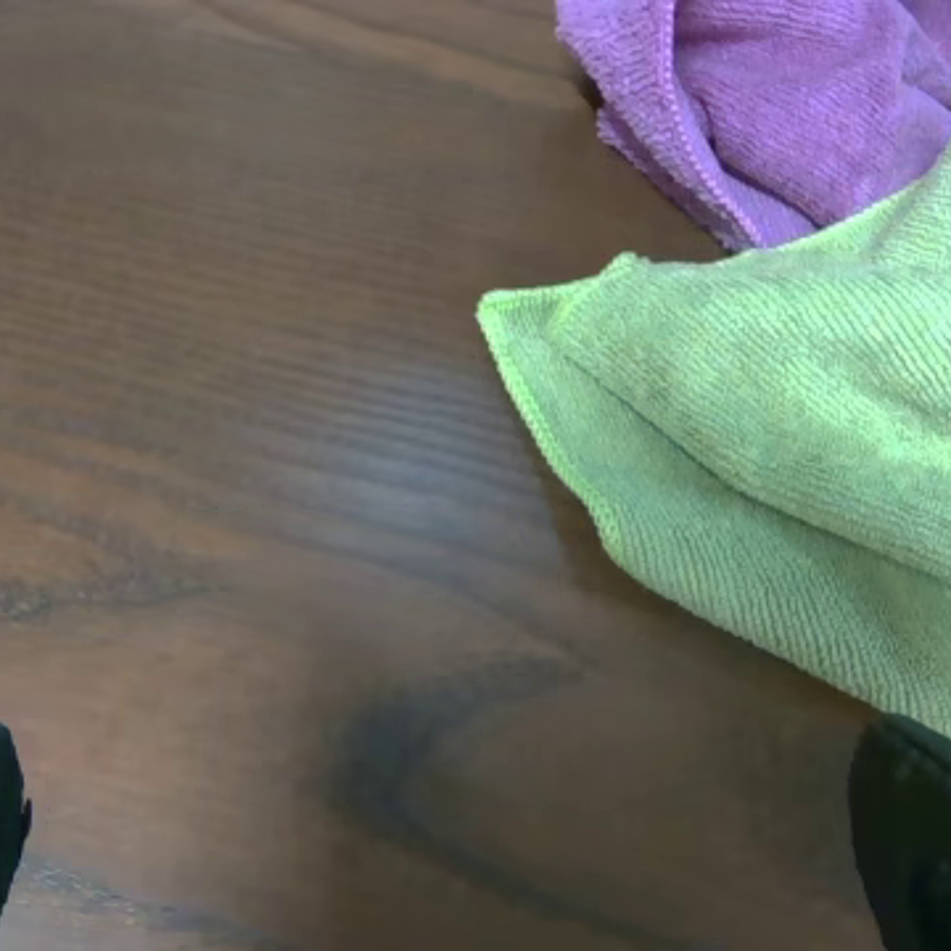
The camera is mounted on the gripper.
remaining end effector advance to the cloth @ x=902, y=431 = 9.7 cm
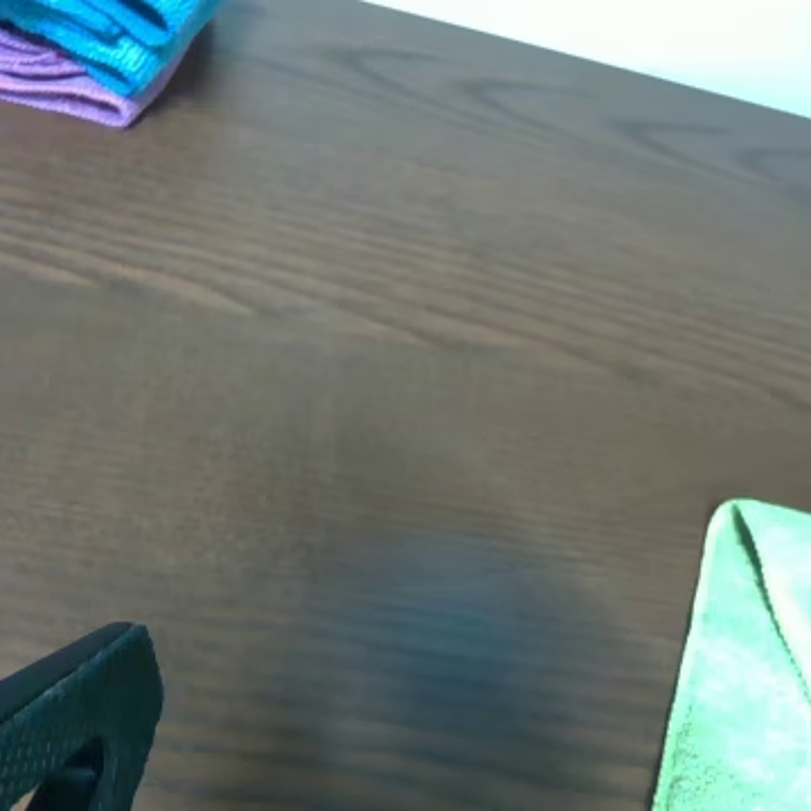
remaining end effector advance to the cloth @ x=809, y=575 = 15.7 cm
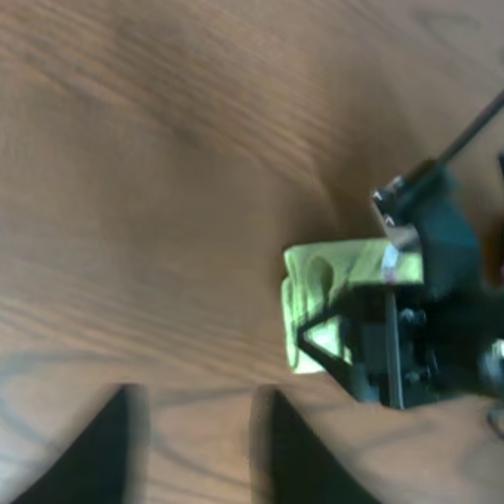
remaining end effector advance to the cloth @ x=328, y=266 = 30.2 cm
